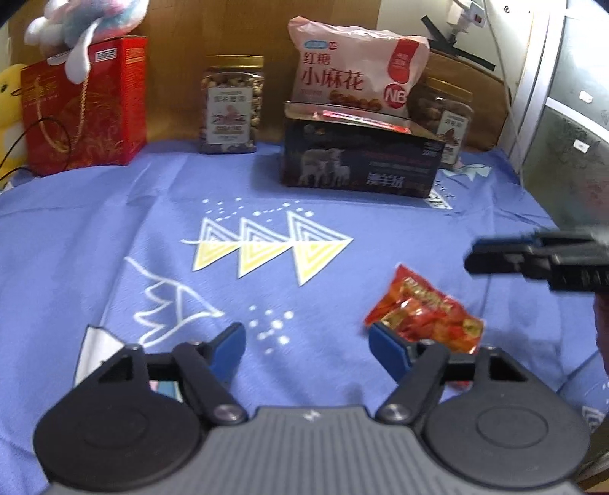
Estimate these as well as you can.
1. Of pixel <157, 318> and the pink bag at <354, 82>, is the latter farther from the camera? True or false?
true
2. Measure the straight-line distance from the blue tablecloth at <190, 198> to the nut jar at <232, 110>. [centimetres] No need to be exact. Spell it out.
seventeen centimetres
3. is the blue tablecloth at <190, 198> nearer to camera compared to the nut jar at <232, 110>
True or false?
true
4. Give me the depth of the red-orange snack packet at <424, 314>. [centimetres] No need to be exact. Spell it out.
nineteen centimetres
